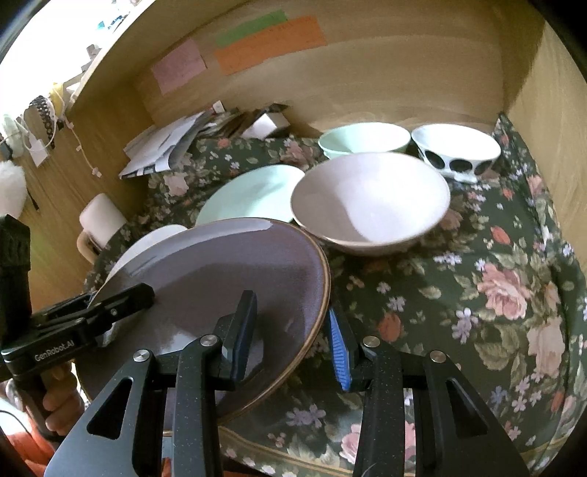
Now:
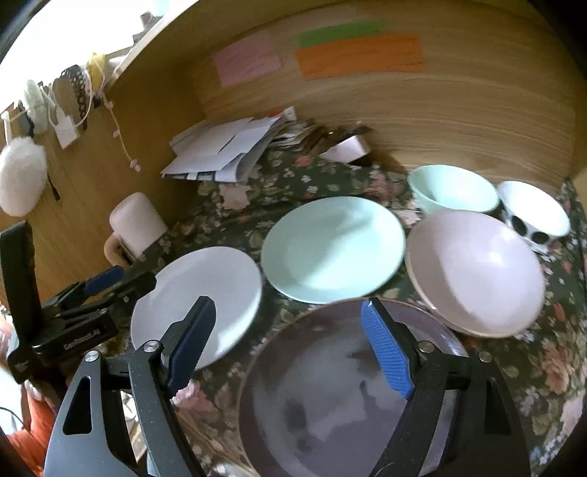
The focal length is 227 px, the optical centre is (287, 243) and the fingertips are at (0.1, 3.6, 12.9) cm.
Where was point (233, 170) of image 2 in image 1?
[166, 160]
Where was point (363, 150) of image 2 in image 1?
[275, 124]
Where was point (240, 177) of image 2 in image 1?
[173, 165]
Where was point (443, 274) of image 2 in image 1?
[341, 210]
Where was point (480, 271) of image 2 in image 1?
[380, 201]
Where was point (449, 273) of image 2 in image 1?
[347, 209]
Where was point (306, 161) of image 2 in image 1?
[226, 143]
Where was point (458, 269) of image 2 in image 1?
[356, 204]
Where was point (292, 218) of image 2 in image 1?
[221, 193]
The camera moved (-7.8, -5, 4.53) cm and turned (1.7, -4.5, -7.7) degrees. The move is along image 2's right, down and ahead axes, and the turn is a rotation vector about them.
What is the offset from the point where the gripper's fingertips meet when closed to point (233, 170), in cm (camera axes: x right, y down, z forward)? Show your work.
Match in image 1: (166, 160)
Lens distortion: too large to triangulate
Depth by eye ≈ 27.4 cm
Right of the camera ≈ -6.8 cm
Down from the camera ≈ -9.3 cm
Offset = (right, down, depth) - fingertips = (-6.8, -9.3, 27.4) - (0.1, 3.6, 12.9) = (-6.9, -12.9, 14.5) cm
If I closed now, would that point be between the fingertips? no
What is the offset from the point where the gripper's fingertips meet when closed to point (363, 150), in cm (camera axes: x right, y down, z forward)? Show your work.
Match in image 1: (275, 124)
Lens distortion: too large to triangulate
Depth by eye ≈ 30.1 cm
Right of the camera ≈ 11.2 cm
Down from the camera ≈ -13.7 cm
Offset = (right, down, depth) - fingertips = (11.2, -13.7, 30.1) - (0.1, 3.6, 12.9) = (11.1, -17.3, 17.2) cm
If I closed now, would that point be between the fingertips? no
